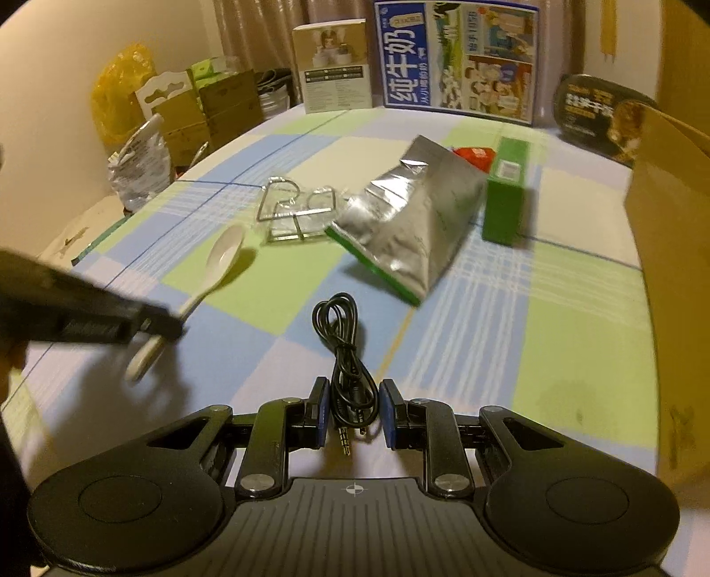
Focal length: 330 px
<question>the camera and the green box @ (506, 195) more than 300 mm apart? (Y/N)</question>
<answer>N</answer>
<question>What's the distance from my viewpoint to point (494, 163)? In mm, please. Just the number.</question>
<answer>238</answer>
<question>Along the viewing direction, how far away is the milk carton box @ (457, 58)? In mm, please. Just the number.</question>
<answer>420</answer>
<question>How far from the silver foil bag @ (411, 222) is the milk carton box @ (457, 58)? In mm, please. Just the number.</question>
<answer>428</answer>
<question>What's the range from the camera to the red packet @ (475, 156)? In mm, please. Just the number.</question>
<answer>322</answer>
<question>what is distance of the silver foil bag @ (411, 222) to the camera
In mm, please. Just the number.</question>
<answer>223</answer>
